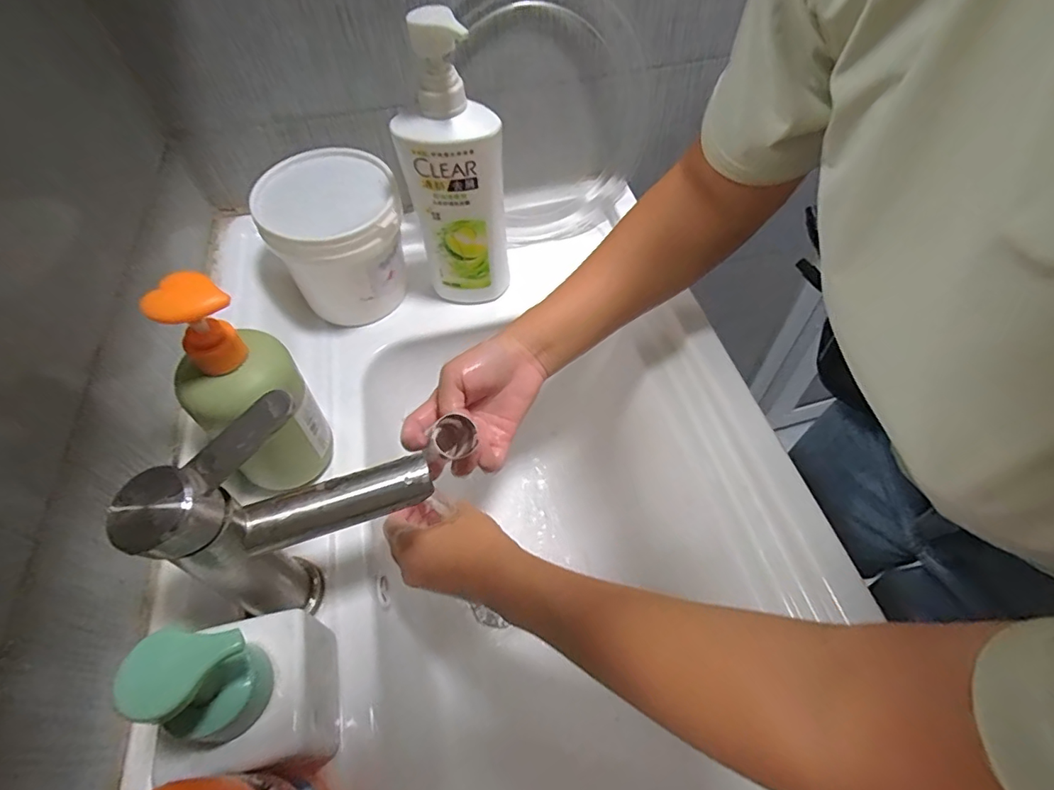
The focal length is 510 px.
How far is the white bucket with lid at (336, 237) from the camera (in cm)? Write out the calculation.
Edge pixels: (334, 147), (334, 325)
True size ≈ 17.3 cm
Apparent size = 325 − 147 = 178 px
Depth = focal length × true size / apparent size = 510 × 17.3 / 178 = 49.6 cm
